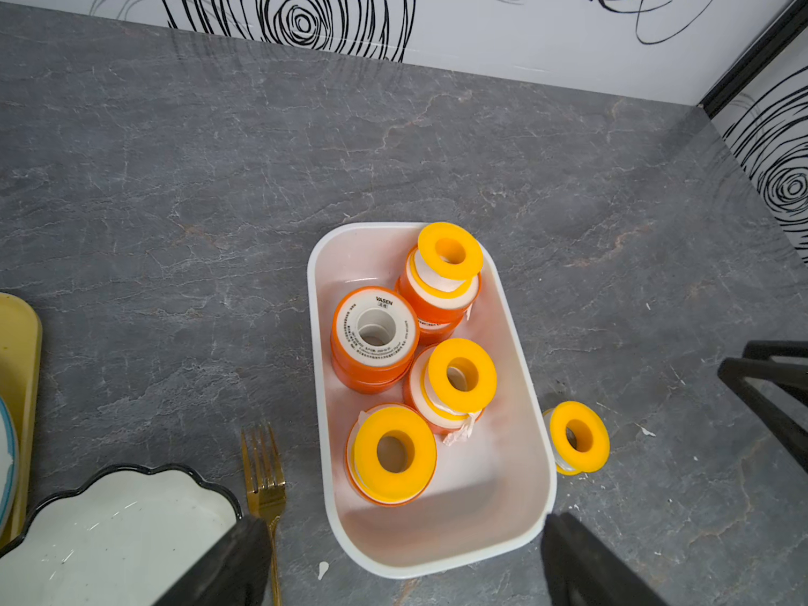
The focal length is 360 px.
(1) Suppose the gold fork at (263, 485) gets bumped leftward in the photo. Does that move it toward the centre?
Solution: No
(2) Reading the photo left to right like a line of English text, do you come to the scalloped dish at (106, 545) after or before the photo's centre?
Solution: Before
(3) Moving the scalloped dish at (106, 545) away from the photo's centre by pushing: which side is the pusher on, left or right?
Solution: Right
